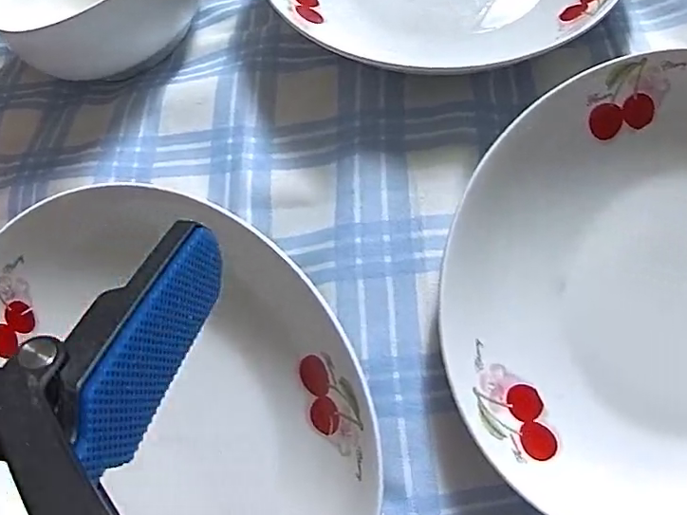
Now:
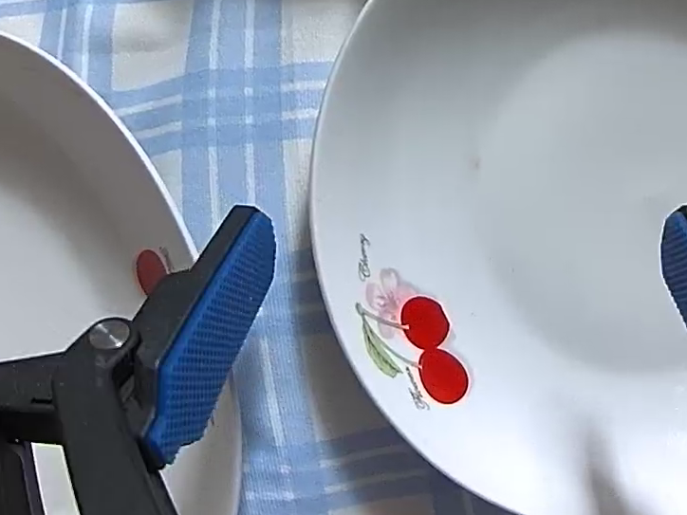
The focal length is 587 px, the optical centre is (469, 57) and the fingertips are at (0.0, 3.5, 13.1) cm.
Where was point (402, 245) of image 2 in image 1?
[508, 346]
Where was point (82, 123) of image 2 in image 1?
[259, 263]
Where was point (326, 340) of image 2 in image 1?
[451, 417]
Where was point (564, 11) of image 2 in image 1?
[628, 161]
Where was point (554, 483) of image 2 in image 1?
out of view
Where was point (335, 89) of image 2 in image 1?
[455, 234]
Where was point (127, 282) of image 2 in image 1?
[293, 382]
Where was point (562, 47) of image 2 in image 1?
[628, 190]
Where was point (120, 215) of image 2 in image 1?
[290, 331]
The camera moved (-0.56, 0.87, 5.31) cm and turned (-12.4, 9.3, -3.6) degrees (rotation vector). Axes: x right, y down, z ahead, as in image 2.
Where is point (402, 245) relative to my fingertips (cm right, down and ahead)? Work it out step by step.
Same point in image 1: (508, 346)
Lens distortion: too large to triangulate
Depth ≈ 14.5 cm
Right of the camera ≈ -1.7 cm
Down from the camera ≈ 4.9 cm
From the fingertips = (right, down, depth) − fingertips = (-1.7, 4.9, 14.5) − (0.0, 3.5, 13.1) = (-1.7, 1.4, 1.4) cm
Between the fingers? maybe
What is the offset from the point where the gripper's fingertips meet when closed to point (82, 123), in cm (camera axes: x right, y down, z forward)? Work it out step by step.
Same point in image 1: (259, 263)
Lens distortion: too large to triangulate
Depth ≈ 12.4 cm
Right of the camera ≈ -9.8 cm
Down from the camera ≈ 1.7 cm
From the fingertips = (right, down, depth) − fingertips = (-9.8, 1.7, 12.4) − (0.0, 3.5, 13.1) = (-9.8, -1.8, -0.7) cm
Between the fingers? no
